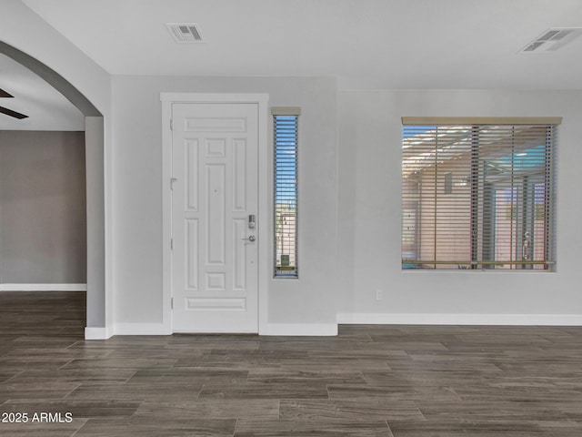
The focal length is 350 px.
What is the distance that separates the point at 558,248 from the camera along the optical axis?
156 inches

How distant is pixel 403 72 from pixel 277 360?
116 inches

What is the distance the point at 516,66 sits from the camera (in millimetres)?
3324

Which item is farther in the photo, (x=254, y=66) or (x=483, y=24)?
(x=254, y=66)

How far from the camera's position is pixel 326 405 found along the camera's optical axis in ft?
7.36

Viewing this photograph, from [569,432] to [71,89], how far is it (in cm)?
428

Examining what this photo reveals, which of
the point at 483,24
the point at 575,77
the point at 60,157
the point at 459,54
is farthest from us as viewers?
the point at 60,157

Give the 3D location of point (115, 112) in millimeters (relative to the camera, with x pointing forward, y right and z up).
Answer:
(3557, -1786, 1081)

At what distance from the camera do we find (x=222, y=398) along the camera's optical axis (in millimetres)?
2328

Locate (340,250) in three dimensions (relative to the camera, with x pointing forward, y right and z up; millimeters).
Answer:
(3973, 565, -368)

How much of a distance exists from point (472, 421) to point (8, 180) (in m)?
6.84

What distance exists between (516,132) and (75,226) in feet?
20.8

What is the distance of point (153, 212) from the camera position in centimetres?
358

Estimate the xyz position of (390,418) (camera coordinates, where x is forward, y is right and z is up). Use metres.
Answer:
(2.11, 0.60, -1.21)

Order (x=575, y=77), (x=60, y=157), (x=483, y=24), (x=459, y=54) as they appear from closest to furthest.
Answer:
1. (x=483, y=24)
2. (x=459, y=54)
3. (x=575, y=77)
4. (x=60, y=157)

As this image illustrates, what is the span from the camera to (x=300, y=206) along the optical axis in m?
3.58

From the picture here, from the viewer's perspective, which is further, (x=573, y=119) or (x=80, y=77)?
(x=573, y=119)

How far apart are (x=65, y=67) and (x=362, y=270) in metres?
3.40

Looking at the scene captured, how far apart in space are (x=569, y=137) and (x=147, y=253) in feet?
15.8

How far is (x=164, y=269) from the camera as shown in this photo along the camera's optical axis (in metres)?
3.57

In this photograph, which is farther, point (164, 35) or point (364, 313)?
point (364, 313)

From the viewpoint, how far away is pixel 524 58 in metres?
3.15

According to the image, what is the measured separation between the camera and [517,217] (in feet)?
13.1
